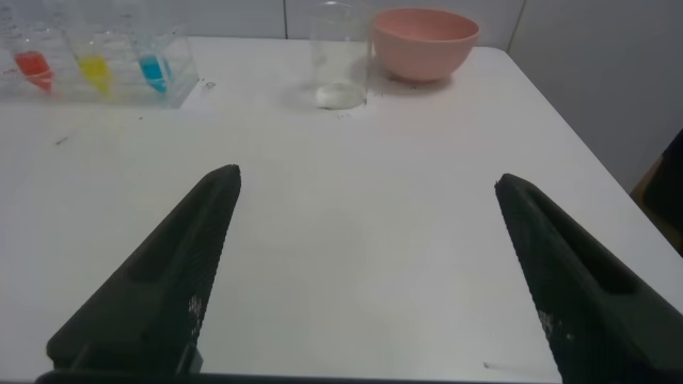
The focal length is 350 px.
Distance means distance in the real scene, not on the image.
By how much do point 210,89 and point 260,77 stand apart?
7.3cm

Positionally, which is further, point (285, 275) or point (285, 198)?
point (285, 198)

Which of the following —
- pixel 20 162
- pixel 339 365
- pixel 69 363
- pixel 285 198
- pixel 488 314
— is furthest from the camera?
pixel 20 162

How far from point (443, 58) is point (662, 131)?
24.49 inches

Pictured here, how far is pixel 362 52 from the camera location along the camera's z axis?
40.4 centimetres

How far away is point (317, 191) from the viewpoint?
323 millimetres

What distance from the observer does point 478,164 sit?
36.1cm

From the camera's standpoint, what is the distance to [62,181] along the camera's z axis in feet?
1.069

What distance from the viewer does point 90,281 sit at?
0.807 ft

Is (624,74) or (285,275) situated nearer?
(285,275)

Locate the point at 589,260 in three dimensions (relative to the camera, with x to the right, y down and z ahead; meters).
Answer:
(0.062, 0.016, 0.085)

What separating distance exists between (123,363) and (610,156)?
0.964 metres

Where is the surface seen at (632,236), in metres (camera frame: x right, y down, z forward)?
(0.250, 0.034, 0.292)

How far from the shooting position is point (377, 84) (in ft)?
1.608

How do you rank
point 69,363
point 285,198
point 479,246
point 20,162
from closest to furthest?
point 69,363
point 479,246
point 285,198
point 20,162

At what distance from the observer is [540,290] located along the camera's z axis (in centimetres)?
9.4

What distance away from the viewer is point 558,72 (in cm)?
64.5

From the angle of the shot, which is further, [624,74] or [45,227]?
[624,74]

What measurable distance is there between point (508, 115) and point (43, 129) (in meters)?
0.559

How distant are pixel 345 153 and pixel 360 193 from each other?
0.065 meters

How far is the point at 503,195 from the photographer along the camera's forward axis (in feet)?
0.384

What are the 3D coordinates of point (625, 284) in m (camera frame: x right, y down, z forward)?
(0.064, 0.020, 0.077)

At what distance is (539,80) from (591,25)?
112 millimetres
